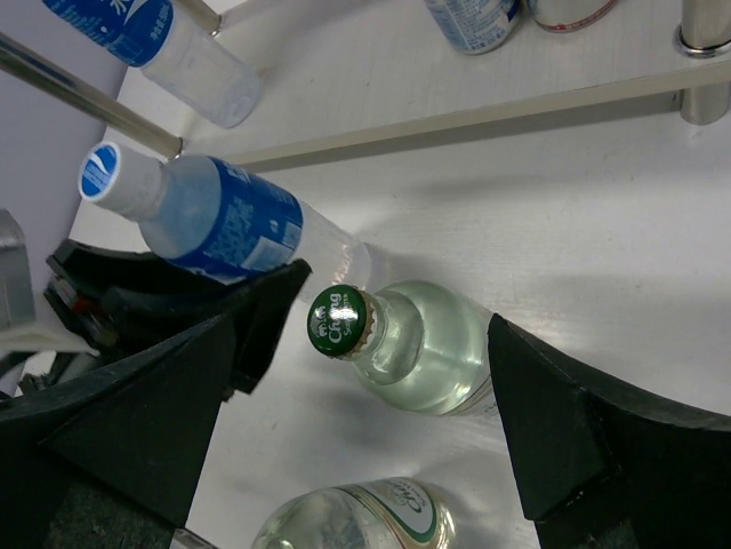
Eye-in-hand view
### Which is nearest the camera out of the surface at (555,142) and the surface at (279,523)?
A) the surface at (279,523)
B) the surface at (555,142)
A

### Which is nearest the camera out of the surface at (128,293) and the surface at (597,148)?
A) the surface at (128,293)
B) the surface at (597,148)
A

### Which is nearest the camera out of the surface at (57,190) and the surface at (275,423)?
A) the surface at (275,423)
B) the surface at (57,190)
A

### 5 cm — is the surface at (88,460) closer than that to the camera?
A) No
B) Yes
A

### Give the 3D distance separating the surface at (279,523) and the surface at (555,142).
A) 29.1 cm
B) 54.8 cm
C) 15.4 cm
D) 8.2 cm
A

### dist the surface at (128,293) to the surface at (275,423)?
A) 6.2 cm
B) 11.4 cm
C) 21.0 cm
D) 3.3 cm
C

